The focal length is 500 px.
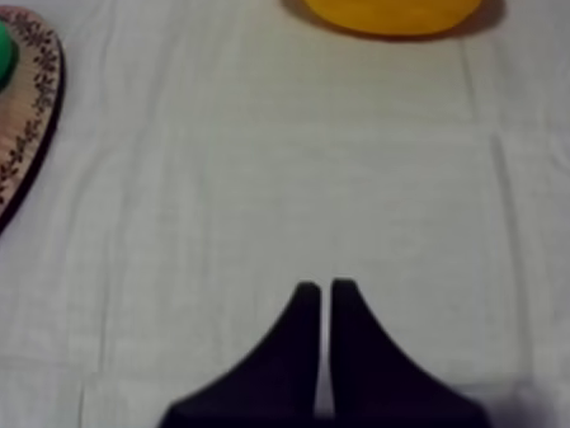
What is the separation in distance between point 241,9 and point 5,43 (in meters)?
0.20

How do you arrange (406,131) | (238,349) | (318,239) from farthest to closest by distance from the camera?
1. (406,131)
2. (318,239)
3. (238,349)

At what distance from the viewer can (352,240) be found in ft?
0.92

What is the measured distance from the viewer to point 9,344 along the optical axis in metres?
0.27

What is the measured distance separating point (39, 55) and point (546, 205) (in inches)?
15.73

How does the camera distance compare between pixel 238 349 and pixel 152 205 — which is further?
pixel 152 205

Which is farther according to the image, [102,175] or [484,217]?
[102,175]

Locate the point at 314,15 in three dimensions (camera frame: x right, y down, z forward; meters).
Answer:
(0.020, -0.154, 0.363)

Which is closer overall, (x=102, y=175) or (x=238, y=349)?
(x=238, y=349)

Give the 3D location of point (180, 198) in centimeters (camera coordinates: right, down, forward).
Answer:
(-6.5, -0.9, 30.2)

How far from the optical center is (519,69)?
1.066 ft

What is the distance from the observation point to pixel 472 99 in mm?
316

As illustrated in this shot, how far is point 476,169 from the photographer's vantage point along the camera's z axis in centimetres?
29.2

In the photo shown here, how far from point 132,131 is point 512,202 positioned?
255 millimetres

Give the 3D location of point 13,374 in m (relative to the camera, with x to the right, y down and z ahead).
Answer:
(-0.170, 0.097, 0.260)

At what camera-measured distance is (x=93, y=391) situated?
0.25 meters

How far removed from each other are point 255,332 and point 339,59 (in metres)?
0.20

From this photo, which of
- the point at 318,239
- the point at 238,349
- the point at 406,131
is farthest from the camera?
the point at 406,131

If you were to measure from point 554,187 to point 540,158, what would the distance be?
0.02 meters

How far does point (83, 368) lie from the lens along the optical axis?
0.26 metres

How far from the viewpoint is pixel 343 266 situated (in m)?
0.27

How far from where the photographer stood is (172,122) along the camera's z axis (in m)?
0.33

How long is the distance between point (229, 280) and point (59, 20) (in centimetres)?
30.3
